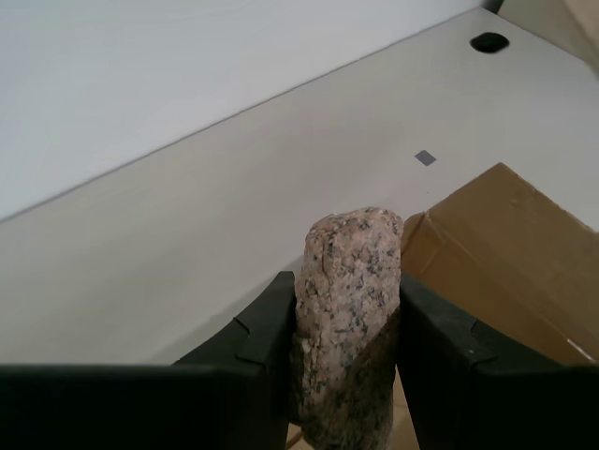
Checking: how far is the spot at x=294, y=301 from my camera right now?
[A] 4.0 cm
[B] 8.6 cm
B
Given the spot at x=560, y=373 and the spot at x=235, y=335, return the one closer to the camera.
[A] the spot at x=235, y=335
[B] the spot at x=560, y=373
B
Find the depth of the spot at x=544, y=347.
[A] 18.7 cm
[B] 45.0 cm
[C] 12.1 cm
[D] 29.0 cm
D
